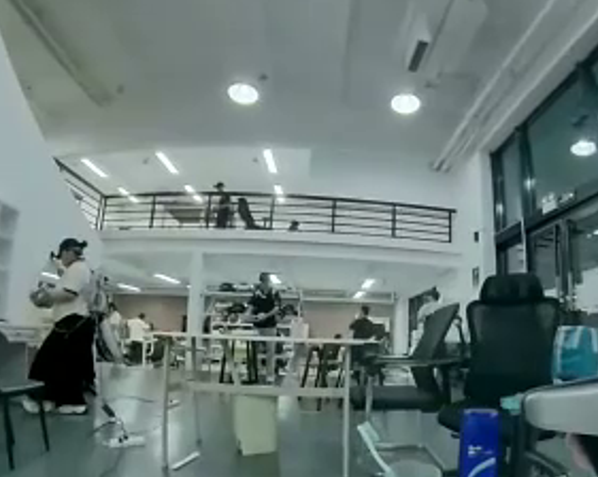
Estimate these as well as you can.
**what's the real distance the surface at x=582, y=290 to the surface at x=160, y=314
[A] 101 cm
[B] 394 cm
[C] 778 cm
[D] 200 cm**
[C]

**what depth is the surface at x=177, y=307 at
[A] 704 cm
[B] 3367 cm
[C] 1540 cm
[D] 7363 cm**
[A]

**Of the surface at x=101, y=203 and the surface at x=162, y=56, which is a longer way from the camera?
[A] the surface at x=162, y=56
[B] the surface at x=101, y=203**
[B]

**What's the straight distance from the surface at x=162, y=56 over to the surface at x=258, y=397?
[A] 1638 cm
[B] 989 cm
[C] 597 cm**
[C]

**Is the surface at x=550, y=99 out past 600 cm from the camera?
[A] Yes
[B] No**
[B]

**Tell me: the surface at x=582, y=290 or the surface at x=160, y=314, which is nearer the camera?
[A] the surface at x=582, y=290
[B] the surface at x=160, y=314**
[A]

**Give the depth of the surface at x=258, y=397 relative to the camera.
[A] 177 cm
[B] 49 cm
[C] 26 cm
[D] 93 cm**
[A]

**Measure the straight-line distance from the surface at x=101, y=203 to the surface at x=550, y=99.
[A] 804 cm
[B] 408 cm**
[A]

